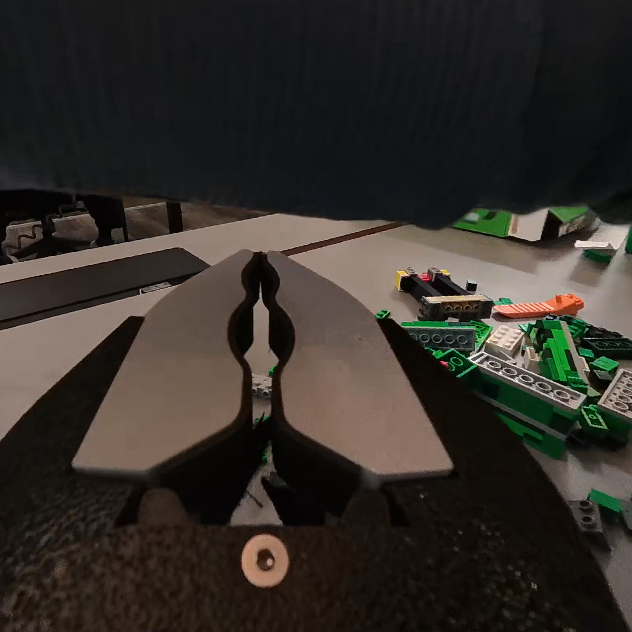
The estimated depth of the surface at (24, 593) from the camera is 0.045 m.
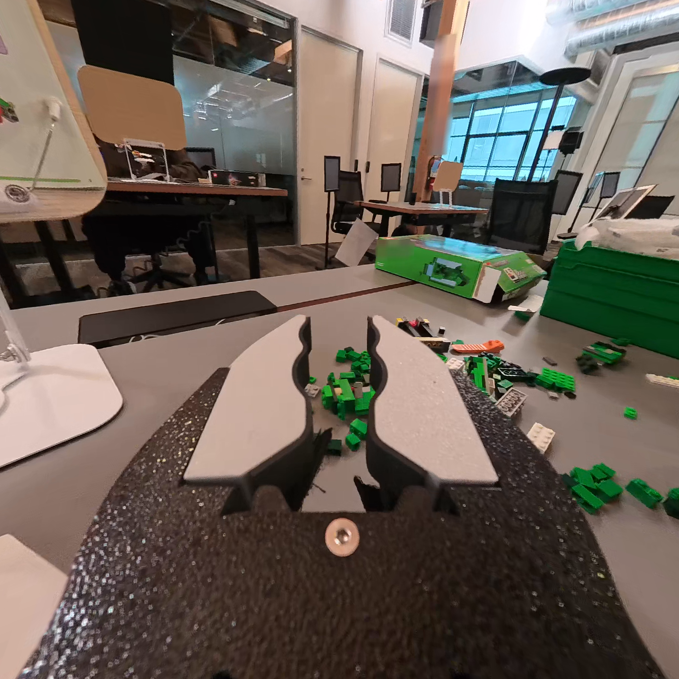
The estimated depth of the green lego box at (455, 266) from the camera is 0.576 m.
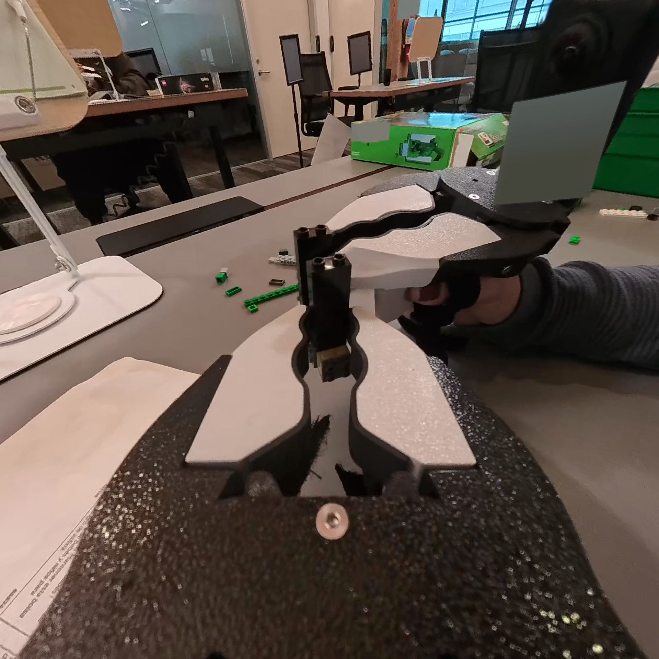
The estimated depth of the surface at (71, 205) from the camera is 2.863 m.
